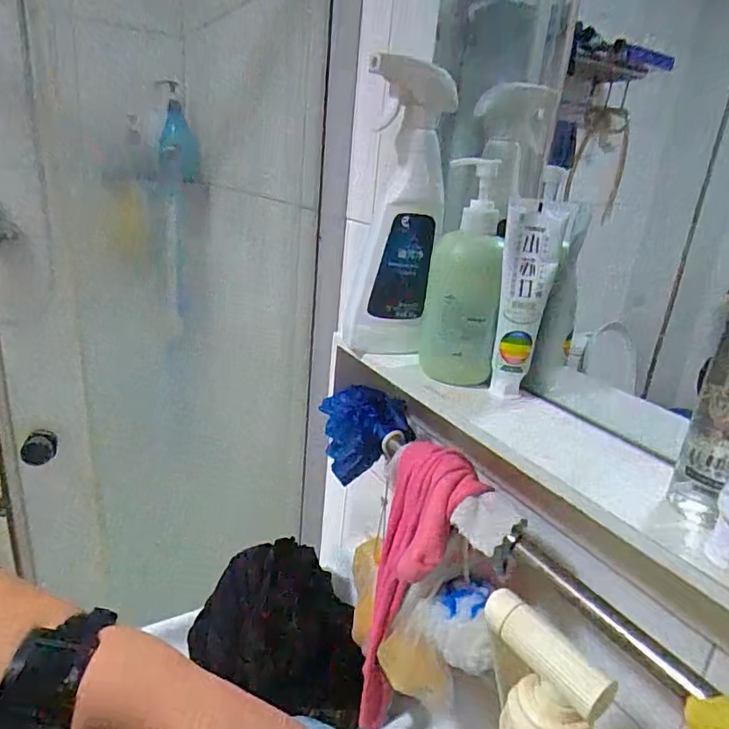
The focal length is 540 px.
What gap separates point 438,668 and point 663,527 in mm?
249

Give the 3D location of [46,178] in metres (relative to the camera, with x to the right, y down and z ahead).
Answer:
(-0.513, -0.301, 0.870)

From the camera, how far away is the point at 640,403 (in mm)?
492

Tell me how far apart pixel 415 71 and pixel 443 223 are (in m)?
0.131

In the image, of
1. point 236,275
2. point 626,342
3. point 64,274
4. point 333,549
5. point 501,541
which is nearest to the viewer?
point 501,541

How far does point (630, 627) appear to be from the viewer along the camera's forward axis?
0.338 m

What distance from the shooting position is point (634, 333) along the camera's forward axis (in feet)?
1.635

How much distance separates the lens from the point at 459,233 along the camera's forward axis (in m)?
0.484

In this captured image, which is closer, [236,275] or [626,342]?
[626,342]

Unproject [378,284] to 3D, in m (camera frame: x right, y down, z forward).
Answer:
(0.013, -0.079, 0.533)

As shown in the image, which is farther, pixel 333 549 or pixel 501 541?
pixel 333 549

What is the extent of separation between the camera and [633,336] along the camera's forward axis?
0.499 metres

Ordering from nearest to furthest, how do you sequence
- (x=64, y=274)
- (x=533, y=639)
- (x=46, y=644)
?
(x=46, y=644) → (x=533, y=639) → (x=64, y=274)

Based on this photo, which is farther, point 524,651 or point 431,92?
point 431,92

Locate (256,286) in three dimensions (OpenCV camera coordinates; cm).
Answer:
(-17.0, -12.2, 84.5)

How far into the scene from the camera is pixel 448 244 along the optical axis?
19.34 inches

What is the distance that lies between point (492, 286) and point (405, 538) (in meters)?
0.228

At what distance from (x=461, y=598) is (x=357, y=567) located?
183 millimetres

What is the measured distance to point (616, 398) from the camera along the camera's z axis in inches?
19.68

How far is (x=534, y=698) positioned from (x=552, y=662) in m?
0.024

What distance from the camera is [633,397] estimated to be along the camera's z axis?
0.495 metres

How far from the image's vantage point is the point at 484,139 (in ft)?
2.028

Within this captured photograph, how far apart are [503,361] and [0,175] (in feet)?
2.979
